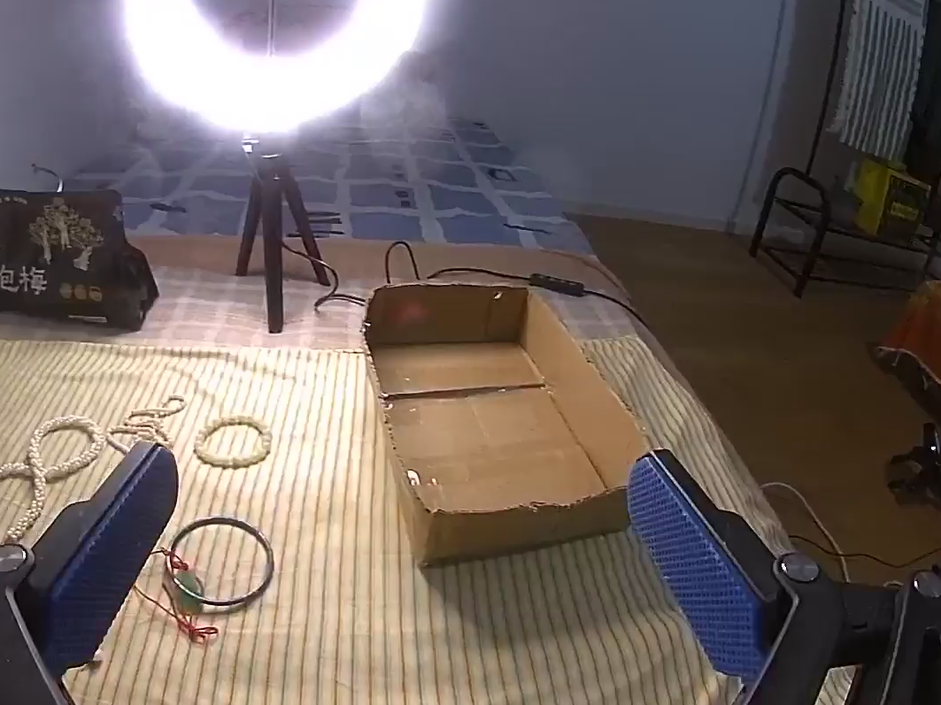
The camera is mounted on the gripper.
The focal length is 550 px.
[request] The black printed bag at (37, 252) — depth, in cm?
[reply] about 48.5 cm
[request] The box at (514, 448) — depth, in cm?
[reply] about 41.6 cm
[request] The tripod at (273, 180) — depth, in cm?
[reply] about 53.6 cm
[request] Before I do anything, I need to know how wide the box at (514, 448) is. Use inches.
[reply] about 7.2 in
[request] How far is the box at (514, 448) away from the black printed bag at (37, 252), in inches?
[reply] about 20.0 in
